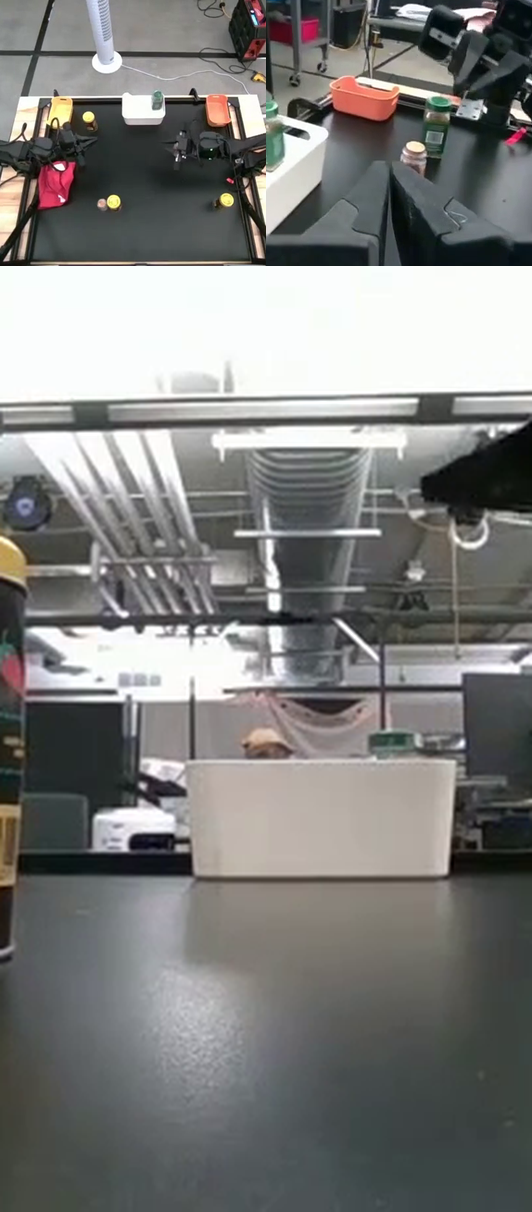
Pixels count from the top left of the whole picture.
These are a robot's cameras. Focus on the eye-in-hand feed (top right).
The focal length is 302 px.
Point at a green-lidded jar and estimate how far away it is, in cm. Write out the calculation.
Position in the image: (436, 124)
Endpoints: (432, 158), (439, 96)
Apparent size = √((439 − 432)² + (158 − 96)²) = 62 px
Actual size ≈ 11.4 cm
Depth = focal length × actual size ÷ apparent size = 302 × 11.4 ÷ 62 = 55.5 cm
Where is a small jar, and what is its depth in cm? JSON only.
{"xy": [412, 157], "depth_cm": 46.7}
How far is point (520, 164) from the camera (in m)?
0.551
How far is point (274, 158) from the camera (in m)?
0.474
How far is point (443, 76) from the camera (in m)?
3.562
